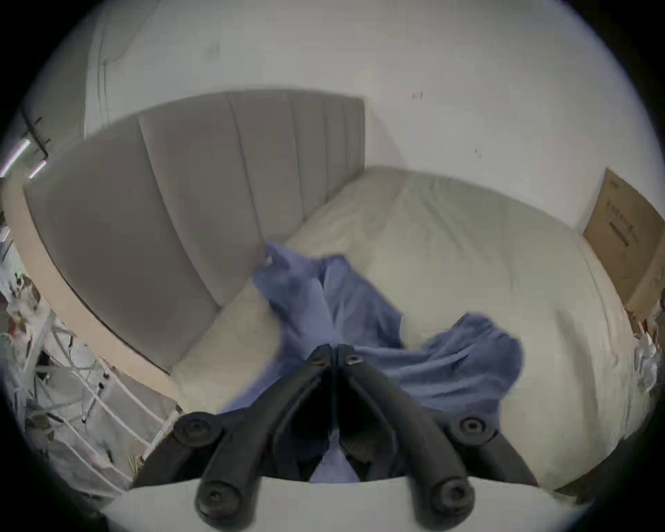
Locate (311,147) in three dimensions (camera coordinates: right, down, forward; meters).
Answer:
(-0.054, -0.312, 0.450)

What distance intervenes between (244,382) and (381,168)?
1.01 m

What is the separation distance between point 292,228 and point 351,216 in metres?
0.17

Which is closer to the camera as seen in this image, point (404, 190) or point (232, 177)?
point (232, 177)

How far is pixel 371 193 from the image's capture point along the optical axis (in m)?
0.65

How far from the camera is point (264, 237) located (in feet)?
1.28

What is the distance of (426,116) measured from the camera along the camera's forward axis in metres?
0.69

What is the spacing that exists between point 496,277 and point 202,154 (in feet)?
1.95

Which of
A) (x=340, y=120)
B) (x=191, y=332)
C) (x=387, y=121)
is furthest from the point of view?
(x=387, y=121)

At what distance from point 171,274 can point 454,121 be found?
114.2 cm

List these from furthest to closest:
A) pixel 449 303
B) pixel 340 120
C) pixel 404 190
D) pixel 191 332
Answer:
pixel 404 190
pixel 340 120
pixel 449 303
pixel 191 332

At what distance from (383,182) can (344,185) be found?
16.3 centimetres

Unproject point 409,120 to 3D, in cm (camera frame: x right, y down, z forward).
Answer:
(37.2, -71.1, 73.6)

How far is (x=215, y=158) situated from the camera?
0.23 meters

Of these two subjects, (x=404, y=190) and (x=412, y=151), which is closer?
(x=404, y=190)

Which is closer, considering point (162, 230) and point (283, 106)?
point (162, 230)

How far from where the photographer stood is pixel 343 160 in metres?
0.65

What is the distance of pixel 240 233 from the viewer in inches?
12.87

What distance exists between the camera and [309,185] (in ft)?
1.61

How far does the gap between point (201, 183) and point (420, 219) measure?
0.52 metres

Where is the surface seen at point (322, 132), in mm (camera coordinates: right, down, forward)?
(-29, -380, 473)

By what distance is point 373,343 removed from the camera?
0.25 m

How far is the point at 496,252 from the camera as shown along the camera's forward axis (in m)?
0.40
